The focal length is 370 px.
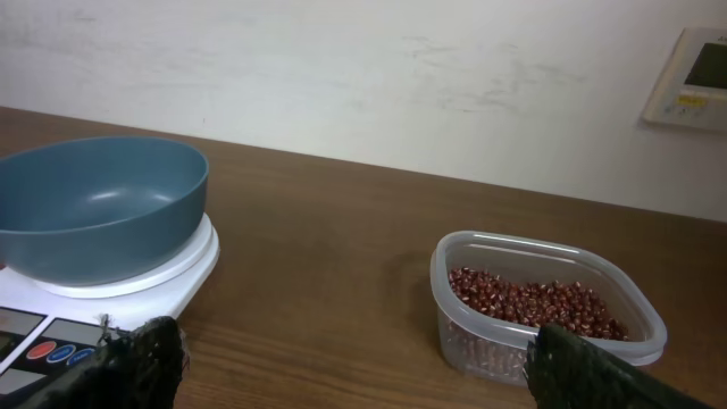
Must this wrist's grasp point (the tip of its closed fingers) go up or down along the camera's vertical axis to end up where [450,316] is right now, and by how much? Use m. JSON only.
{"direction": "down", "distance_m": 0.042}

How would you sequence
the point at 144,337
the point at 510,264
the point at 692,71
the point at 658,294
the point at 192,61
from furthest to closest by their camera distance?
the point at 192,61
the point at 692,71
the point at 658,294
the point at 510,264
the point at 144,337

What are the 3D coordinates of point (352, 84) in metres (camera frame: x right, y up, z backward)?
(-0.012, 0.186, -0.574)

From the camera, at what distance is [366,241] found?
0.434 m

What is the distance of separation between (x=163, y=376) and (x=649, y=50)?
0.648 m

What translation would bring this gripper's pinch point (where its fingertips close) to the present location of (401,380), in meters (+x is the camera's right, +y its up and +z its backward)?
(0.032, -0.099, -0.184)

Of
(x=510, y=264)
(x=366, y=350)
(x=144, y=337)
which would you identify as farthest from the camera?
(x=510, y=264)

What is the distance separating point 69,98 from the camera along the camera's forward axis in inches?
25.78

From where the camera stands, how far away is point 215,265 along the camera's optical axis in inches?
14.46

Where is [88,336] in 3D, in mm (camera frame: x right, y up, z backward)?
(-192, -94, -257)

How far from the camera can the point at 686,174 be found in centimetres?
56.5

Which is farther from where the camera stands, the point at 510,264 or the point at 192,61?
the point at 192,61

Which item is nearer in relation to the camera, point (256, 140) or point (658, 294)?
point (658, 294)

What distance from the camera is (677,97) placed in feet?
1.651

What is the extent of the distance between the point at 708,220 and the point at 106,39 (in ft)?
3.343

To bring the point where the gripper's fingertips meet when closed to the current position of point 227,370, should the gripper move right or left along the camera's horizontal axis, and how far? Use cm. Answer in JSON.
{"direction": "left", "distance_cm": 9.7}

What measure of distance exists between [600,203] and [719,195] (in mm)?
173

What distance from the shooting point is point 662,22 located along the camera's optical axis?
477 mm

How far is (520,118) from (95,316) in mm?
571

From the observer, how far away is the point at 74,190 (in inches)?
13.47

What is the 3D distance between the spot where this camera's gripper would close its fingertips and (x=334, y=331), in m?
0.231

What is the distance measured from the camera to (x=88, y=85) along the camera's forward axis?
2.093 feet

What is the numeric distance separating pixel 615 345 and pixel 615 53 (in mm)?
443

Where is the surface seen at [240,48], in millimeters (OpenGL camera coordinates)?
(-187, 242, -571)

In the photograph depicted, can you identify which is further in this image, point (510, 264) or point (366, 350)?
point (510, 264)

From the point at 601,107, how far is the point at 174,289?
59.9cm

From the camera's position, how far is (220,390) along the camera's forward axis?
10.08 inches
